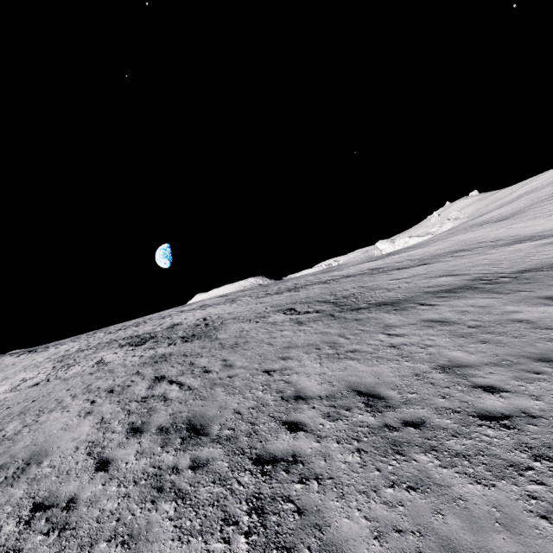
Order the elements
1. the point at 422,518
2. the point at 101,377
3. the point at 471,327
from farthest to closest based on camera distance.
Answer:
the point at 101,377, the point at 471,327, the point at 422,518

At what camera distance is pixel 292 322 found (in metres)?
15.4

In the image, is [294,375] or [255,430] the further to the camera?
[294,375]

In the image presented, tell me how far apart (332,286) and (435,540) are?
2432 cm

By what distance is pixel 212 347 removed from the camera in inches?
543

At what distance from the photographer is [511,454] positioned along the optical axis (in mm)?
4090

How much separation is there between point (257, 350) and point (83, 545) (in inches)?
314

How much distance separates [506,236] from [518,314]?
26.2 meters

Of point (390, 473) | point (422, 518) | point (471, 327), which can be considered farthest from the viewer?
point (471, 327)

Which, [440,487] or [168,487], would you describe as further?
[168,487]

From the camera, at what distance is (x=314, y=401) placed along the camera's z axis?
21.9ft

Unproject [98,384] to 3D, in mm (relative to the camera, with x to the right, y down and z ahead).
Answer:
(-7676, 4688, 11953)

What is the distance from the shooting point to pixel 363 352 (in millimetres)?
8969

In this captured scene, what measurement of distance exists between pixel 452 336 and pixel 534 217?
128 feet

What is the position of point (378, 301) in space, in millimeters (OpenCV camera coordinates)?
(5948, 1431, 16062)

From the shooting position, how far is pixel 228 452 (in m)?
5.43

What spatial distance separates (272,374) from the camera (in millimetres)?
8773

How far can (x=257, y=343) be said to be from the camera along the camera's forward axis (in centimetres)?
1280

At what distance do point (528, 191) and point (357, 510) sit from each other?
88.5m

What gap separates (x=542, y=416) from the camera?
470 cm

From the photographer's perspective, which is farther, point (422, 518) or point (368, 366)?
point (368, 366)

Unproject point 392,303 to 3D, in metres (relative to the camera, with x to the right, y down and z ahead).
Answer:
(6.18, 1.45, 14.71)

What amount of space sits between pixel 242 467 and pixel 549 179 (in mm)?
94265
